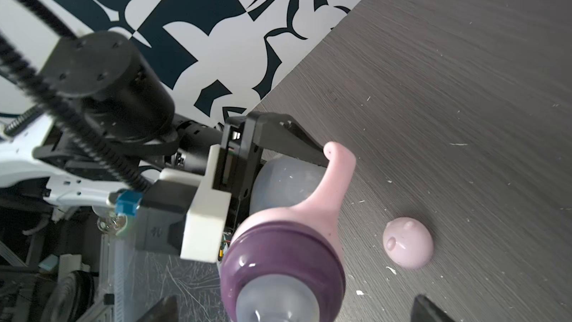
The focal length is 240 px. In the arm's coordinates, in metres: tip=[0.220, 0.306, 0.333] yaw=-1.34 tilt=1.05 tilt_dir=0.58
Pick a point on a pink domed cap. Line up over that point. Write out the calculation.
Pink domed cap: at (408, 243)
Spot straight below the gripper: (312, 306)
Error right in the image ≈ 0.018 m
Error up in the image ≈ 0.071 m
Image right, in the arm's axes = (cos(yaw), sin(yaw)) = (cos(-1.34), sin(-1.34)) = (0.229, -0.973)
Image up, in the arm's axes = (-sin(yaw), cos(yaw)) = (0.973, 0.229)
Move = error right · image right + error up · image up = 0.018 · (0.229, -0.973) + 0.071 · (0.973, 0.229) = (0.073, -0.001) m
Goal = tip + move = (0.220, 0.306) + (0.073, -0.001) = (0.293, 0.305) m
Length of the move = √(0.073² + (-0.001)²) = 0.073 m
Lined up before moving (within 0.02 m)? 0.073 ≥ 0.02, so no
